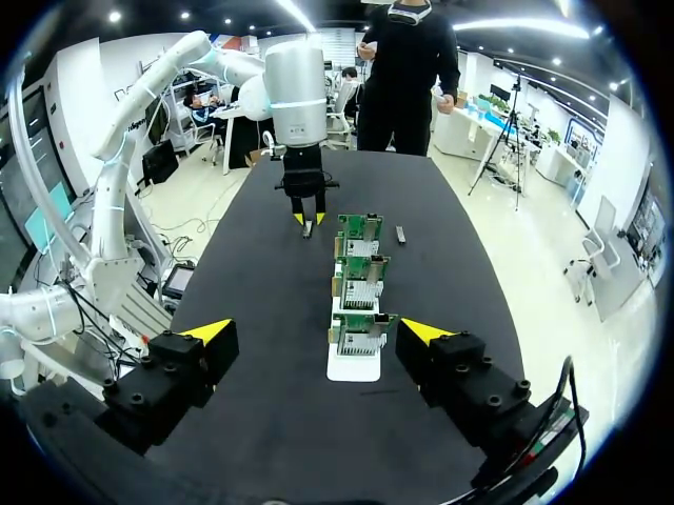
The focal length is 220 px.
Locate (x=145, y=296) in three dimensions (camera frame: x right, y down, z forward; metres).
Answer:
(-0.601, 0.168, 0.556)

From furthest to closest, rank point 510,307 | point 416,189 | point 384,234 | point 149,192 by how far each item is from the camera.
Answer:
point 149,192
point 510,307
point 416,189
point 384,234

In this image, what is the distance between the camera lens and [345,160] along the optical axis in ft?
2.399

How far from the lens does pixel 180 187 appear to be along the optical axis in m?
2.275

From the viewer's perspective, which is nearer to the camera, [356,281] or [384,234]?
[356,281]

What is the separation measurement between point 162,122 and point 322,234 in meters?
3.574

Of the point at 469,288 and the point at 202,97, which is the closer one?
the point at 469,288

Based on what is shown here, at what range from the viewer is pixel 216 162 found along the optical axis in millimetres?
2639

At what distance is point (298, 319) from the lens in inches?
14.14

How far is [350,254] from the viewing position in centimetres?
35.1

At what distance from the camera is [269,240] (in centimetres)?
49.1

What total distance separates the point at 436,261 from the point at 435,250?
0.098 ft

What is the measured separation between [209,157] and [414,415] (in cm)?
352.5

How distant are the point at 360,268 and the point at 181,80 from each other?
405.1cm

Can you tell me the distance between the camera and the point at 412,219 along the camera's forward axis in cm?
51.7

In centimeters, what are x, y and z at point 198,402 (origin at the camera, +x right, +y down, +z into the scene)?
(-5.0, 6.3, 6.2)

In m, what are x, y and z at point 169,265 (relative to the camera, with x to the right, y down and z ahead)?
(-1.201, 0.150, 1.412)

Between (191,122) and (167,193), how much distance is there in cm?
174.5

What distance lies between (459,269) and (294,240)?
1.196 ft

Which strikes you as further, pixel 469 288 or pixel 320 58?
pixel 469 288

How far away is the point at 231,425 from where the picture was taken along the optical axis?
0.752 feet

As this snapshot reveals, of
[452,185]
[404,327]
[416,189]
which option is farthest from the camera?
[452,185]

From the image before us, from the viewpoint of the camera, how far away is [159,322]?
0.601m
